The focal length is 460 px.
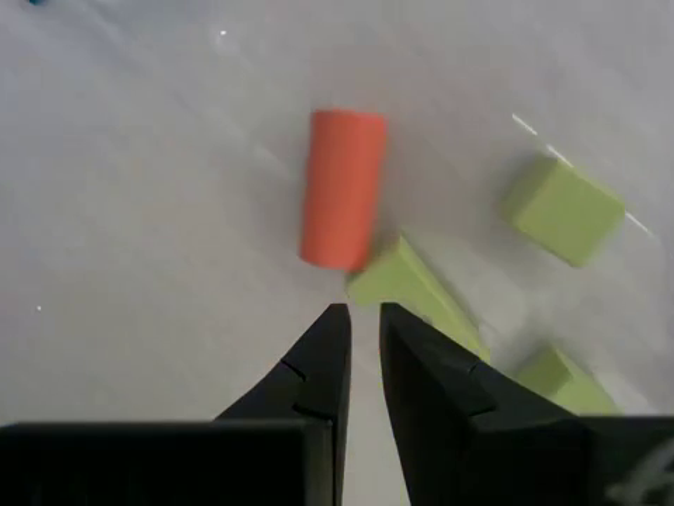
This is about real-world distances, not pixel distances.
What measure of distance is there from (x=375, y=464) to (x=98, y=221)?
0.186 m

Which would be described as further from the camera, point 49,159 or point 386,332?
point 49,159

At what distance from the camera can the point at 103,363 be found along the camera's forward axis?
24.4cm

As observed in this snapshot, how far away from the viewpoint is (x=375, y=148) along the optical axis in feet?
0.595

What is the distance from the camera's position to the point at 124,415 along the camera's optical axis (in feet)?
0.821

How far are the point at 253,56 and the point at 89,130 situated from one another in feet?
0.285

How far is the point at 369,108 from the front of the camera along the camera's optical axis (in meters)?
0.192

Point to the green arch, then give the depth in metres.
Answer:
(416, 290), 0.179 metres

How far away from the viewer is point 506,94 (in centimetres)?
18.4

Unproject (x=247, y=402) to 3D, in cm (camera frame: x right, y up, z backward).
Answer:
(-1.2, -2.1, -6.3)

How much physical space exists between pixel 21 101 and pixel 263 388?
0.222m

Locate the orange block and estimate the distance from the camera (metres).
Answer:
[343, 210], 0.181 metres

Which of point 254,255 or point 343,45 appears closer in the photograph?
point 343,45

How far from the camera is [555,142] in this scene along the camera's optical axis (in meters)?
0.186

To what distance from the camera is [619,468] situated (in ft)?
0.120

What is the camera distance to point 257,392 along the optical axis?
65 millimetres

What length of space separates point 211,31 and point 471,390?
18.5 centimetres

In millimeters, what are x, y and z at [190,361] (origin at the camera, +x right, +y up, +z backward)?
(-76, -56, -236)

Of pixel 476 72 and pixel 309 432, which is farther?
pixel 476 72
